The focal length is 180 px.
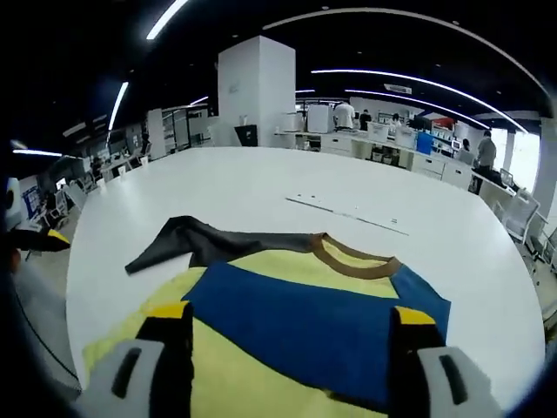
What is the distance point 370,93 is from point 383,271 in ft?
22.61

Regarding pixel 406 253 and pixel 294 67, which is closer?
pixel 406 253

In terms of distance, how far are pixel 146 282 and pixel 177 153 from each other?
1.67 metres

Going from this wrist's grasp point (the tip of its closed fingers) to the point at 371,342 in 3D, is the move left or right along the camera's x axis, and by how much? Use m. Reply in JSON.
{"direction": "right", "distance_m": 0.073}

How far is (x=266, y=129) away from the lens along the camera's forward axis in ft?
8.52

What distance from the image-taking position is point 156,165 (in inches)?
41.86

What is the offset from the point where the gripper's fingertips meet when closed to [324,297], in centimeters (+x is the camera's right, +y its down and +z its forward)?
(3.1, 3.3, 7.2)

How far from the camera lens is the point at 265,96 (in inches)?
92.36

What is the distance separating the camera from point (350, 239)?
0.30 metres

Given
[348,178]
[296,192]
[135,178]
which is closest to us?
[296,192]

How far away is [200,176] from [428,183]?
3.112ft

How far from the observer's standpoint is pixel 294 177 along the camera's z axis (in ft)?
1.95

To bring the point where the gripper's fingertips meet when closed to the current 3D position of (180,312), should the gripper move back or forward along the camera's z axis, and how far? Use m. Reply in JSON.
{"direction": "back", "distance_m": 0.048}

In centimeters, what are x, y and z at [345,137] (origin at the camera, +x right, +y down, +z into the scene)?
(70.5, -105.3, 201.3)

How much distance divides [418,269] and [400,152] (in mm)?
4731

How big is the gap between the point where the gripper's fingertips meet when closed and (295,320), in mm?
69

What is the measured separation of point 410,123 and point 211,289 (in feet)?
20.59

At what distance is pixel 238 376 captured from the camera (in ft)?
0.40

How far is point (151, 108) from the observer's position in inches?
155.54

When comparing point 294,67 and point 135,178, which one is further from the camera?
point 294,67

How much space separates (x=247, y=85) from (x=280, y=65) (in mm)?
745

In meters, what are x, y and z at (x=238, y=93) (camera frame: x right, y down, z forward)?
(-0.823, -2.123, 2.393)

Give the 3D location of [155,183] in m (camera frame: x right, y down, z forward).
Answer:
(-0.604, -0.178, 0.662)

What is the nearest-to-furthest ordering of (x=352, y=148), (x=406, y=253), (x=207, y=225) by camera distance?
1. (x=406, y=253)
2. (x=207, y=225)
3. (x=352, y=148)

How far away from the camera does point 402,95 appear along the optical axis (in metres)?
4.10

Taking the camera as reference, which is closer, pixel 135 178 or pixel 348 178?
pixel 348 178

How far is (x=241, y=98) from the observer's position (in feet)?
7.92
